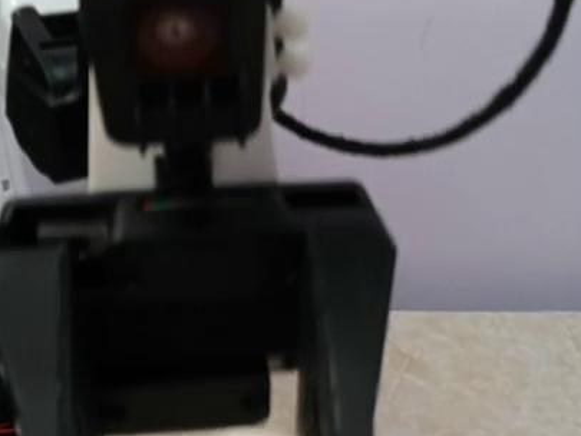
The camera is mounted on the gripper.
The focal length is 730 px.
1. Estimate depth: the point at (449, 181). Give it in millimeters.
787 millimeters
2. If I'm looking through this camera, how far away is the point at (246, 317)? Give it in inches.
7.6 inches
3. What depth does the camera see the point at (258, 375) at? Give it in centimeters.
20.0 centimeters
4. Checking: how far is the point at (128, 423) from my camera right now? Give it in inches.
7.8 inches
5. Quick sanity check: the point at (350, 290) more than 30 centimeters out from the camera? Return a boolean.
false
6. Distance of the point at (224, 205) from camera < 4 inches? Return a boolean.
false
